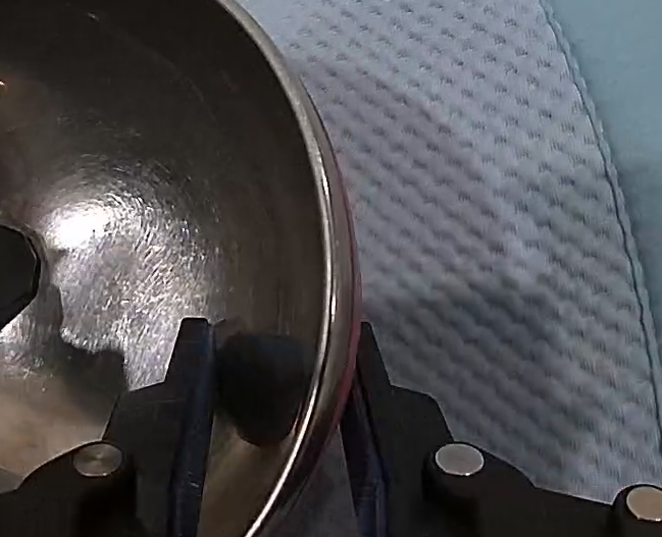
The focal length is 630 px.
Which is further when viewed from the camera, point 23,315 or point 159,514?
point 23,315

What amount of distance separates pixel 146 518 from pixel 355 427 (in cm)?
3.5

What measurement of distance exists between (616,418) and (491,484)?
5.9cm

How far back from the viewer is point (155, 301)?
0.449ft

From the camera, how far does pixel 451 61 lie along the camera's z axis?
14.1 cm

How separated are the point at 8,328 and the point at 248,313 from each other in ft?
0.207

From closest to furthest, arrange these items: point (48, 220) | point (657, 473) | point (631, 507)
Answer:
point (631, 507) < point (657, 473) < point (48, 220)

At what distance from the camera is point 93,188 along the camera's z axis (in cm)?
13.6

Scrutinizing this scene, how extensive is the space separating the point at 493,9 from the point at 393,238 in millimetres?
61

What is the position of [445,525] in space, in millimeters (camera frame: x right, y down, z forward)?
(15, 33, 74)

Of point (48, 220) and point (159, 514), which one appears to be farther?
point (48, 220)

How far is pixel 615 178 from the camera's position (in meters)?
0.126

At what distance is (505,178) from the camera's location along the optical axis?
0.134 metres

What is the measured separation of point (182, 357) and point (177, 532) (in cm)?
3.8

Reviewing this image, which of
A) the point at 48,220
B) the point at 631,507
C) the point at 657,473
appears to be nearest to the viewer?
the point at 631,507

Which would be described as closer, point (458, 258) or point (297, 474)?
point (297, 474)

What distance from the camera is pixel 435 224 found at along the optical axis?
0.137 metres

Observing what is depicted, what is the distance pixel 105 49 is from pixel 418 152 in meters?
0.073

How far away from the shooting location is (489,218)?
133 millimetres

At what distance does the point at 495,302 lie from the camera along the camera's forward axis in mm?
130

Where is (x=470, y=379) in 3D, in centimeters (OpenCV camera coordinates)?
(3.0, 2.4, 12.9)

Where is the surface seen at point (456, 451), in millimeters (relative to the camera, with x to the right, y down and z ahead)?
(17, 25, 81)

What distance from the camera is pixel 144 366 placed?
13.8cm
